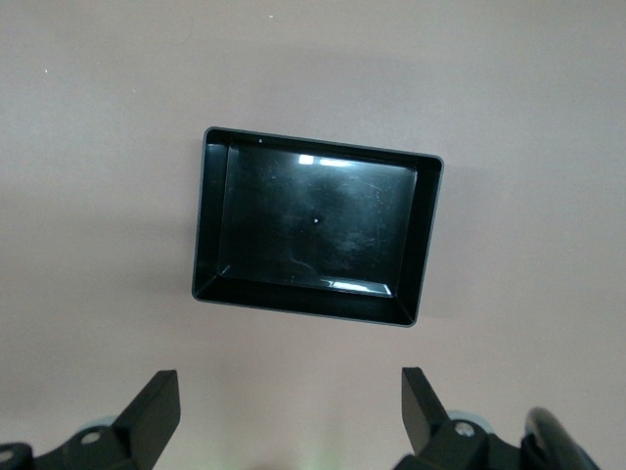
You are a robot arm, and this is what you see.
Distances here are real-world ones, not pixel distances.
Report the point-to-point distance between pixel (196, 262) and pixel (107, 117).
About 29.4 centimetres
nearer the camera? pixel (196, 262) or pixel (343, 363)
Pixel (196, 262)
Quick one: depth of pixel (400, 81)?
About 57.9 centimetres
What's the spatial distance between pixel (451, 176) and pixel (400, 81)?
About 16.8 centimetres
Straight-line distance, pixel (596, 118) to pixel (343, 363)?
About 56.2 centimetres
